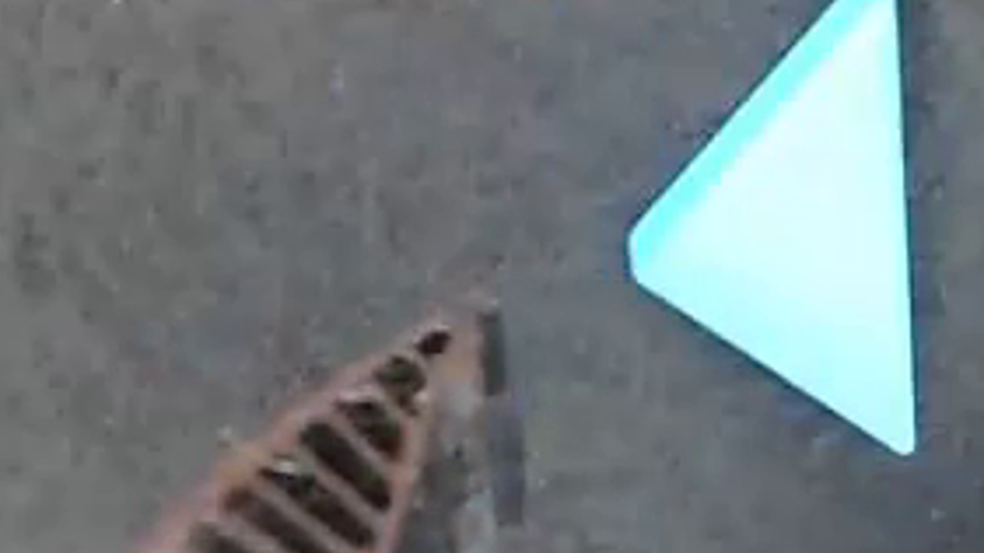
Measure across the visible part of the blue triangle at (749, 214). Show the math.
Actual size ≈ 2.5 cm
Opposite edges: (640, 219), (910, 209)
Size in the image = √((910 - 640)² + (219 - 209)²) = 270 px
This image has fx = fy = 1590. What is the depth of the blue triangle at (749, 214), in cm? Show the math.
Depth = focal length × actual size / size in the image = 1590 × 2.5 / 270 = 14.7 cm
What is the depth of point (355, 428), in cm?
10.8
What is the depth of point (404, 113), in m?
0.15
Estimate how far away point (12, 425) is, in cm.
16.3
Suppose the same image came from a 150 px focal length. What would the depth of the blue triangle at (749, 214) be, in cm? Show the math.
Depth = focal length × actual size / size in the image = 150 × 2.5 / 270 = 1.4 cm
